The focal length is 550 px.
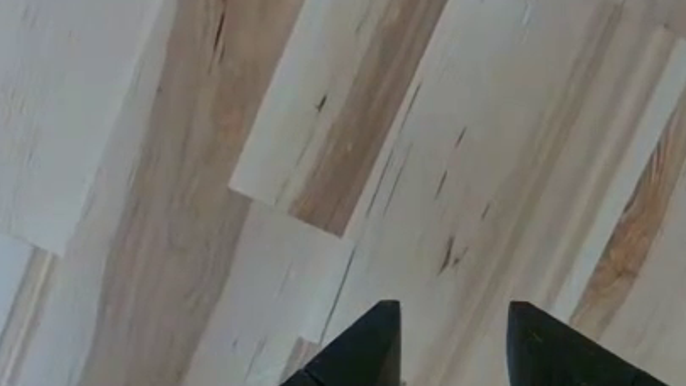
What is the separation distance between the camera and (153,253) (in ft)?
0.674

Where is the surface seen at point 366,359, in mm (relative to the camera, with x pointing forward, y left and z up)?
(76, -3, -23)

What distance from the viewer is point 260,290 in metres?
0.202

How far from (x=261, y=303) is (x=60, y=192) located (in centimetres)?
8.1

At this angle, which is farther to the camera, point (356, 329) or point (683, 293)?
point (683, 293)

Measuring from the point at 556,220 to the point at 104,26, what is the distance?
17.1 cm

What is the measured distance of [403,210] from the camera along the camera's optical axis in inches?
7.68

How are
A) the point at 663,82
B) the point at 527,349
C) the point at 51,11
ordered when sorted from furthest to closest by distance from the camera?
1. the point at 51,11
2. the point at 663,82
3. the point at 527,349

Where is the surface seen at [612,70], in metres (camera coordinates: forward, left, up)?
(0.184, -0.094, 0.043)

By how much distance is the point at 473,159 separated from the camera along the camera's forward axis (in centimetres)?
19.1

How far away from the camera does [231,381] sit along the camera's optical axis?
20.5 cm

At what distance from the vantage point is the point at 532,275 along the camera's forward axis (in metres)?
0.191

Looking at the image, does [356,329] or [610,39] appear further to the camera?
[610,39]

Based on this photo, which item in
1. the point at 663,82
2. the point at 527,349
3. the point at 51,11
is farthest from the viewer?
the point at 51,11

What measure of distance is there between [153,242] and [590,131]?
6.33 inches

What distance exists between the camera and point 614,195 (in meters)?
0.187

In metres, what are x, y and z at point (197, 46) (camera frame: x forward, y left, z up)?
(0.199, 0.049, 0.050)

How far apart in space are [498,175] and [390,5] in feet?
0.227

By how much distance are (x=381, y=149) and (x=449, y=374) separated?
8.6 cm

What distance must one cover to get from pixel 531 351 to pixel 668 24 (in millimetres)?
153

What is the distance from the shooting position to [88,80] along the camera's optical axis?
20.4cm

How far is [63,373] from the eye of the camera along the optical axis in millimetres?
212

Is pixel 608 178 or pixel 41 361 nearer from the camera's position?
pixel 608 178
